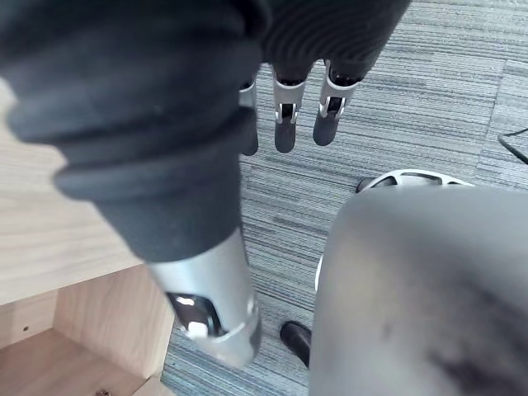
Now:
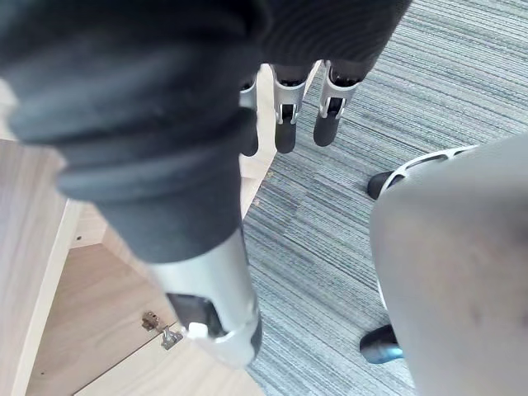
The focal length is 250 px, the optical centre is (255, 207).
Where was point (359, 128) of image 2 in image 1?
[264, 169]
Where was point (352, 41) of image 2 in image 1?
on the gripper
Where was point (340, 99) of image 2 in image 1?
on the gripper
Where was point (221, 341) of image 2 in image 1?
on the gripper
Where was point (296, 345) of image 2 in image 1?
[259, 385]
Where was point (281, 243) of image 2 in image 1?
hidden
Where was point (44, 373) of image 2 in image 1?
out of view
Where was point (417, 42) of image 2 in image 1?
hidden
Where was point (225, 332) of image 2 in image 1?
on the gripper
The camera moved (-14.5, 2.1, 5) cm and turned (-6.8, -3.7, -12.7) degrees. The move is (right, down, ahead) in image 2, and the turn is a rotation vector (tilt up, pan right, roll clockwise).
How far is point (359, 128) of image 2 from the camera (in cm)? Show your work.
Match in image 1: (264, 169)
Lens distortion: small
With the camera's turn undone = (264, 169) rotated by (6.8, 3.7, 12.7) degrees = (292, 143)
Disparity in x = 292 − 359 = -67 px
Pixels from centre = 292 − 255 = 37 px
Depth = (focal length × move right − pixels from centre × move ahead) / disparity = (250 × (-14.5) − 37 × 5) / (-67) = (-3625 − 185) / (-67) = -3810 / (-67) = 56.9 cm
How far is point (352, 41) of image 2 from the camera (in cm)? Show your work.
Match in image 1: it moves with the camera, so can't triangulate
Depth ≈ 6.8 cm
